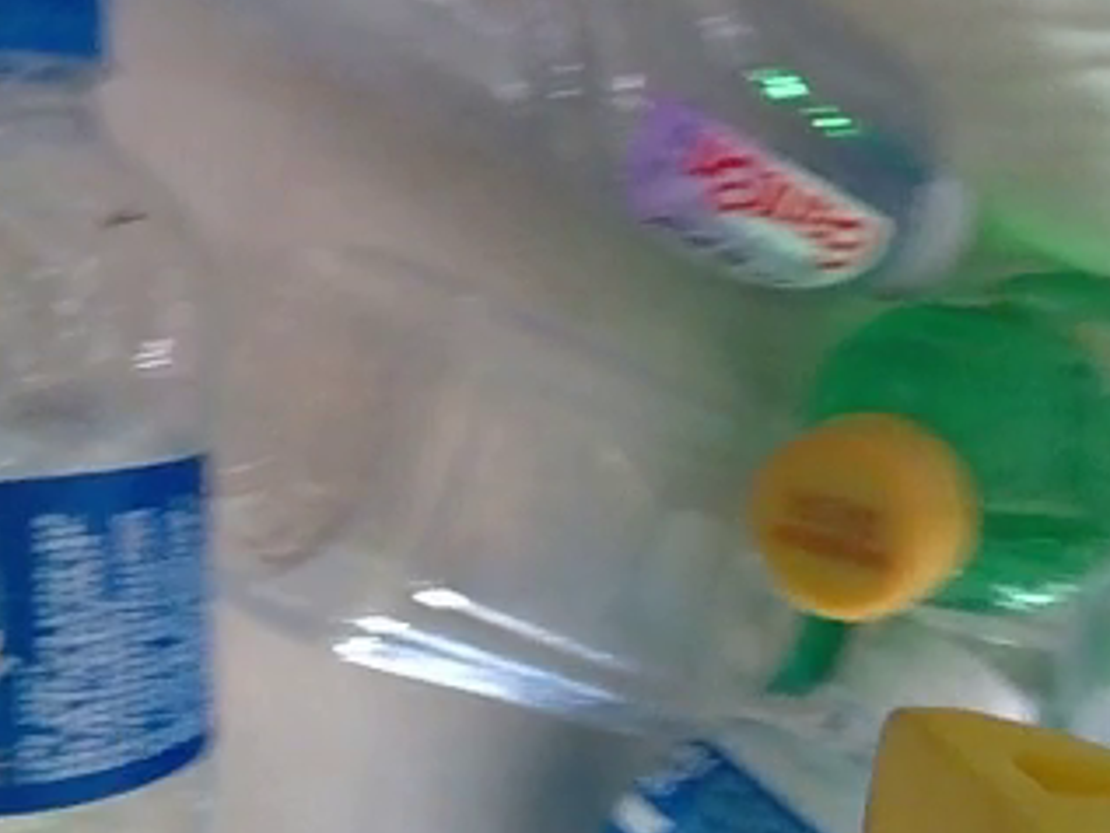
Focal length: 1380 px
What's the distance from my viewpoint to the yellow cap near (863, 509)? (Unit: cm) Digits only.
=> 21.1
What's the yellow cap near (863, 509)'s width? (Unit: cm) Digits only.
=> 3.4
